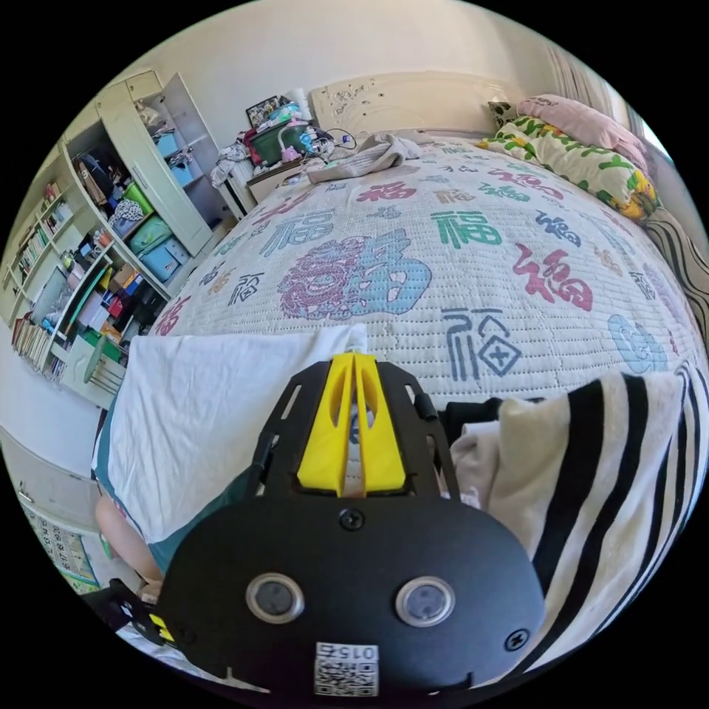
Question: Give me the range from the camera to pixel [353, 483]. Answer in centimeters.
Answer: about 14.7 cm

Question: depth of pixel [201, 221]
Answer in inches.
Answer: about 64.2 in

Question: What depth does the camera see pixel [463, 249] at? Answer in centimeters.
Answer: about 22.5 cm

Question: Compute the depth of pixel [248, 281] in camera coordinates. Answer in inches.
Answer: about 12.4 in

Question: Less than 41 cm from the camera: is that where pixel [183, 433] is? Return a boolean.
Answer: true

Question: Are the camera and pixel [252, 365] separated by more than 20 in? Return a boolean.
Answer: false

